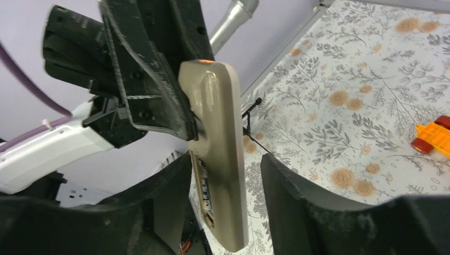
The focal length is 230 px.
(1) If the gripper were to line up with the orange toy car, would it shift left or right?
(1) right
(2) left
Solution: 1
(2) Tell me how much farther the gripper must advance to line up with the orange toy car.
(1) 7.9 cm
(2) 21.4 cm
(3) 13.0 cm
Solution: 3
